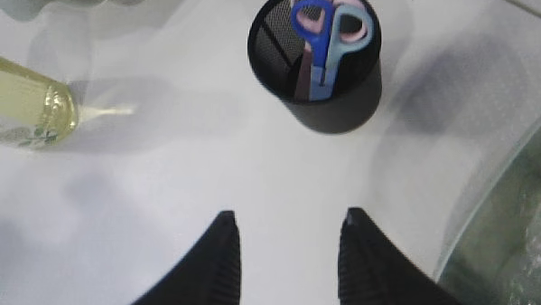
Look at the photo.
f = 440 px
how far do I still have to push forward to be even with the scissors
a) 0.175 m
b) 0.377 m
a
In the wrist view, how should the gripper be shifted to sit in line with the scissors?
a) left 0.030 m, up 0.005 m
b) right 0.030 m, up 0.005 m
b
